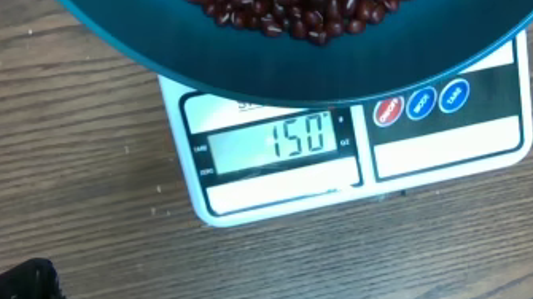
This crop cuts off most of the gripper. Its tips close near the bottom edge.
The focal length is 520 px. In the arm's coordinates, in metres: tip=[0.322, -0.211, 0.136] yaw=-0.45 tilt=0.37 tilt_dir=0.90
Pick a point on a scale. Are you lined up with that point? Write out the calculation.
Scale: at (277, 161)
Spot straight below the gripper: (290, 157)
Gap right in the image ≈ -0.005 m
Gap up in the image ≈ -0.003 m
Image right, in the arm's axes = (cos(yaw), sin(yaw)) = (cos(-0.45), sin(-0.45)) = (0.900, -0.435)
Image up, in the arm's axes = (-sin(yaw), cos(yaw)) = (0.435, 0.900)
Move = gap right * image right + gap up * image up = -0.005 * (0.900, -0.435) + (-0.003) * (0.435, 0.900) = (-0.006, -0.001) m
Goal = tip + move = (0.322, -0.211) + (-0.006, -0.001) = (0.316, -0.212) m
Length of the move = sqrt((-0.006)^2 + (-0.001)^2) = 0.006 m
Lined up (within 0.02 m)? 0.006 < 0.02, so yes
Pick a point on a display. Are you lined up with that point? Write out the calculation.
Display: at (299, 137)
Spot straight below the gripper: (290, 157)
Gap right in the image ≈ 0.004 m
Gap up in the image ≈ 0.008 m
Image right, in the arm's axes = (cos(yaw), sin(yaw)) = (cos(-0.45), sin(-0.45)) = (0.900, -0.435)
Image up, in the arm's axes = (-sin(yaw), cos(yaw)) = (0.435, 0.900)
Move = gap right * image right + gap up * image up = 0.004 * (0.900, -0.435) + 0.008 * (0.435, 0.900) = (0.007, 0.005) m
Goal = tip + move = (0.322, -0.211) + (0.007, 0.005) = (0.329, -0.206) m
Length of the move = sqrt(0.007^2 + 0.005^2) = 0.009 m
Lined up (within 0.02 m)? 0.009 < 0.02, so yes
